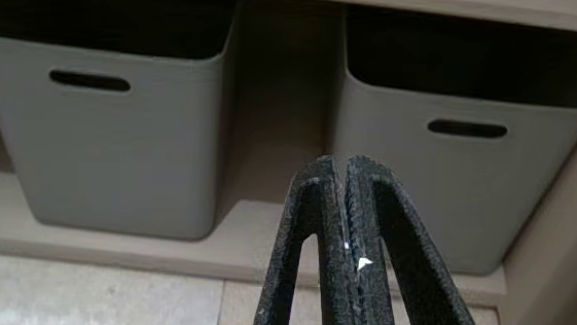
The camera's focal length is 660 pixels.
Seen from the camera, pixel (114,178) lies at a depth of 0.759 m.
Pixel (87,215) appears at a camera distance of 0.818 m.
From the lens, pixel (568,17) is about 0.565 m away.
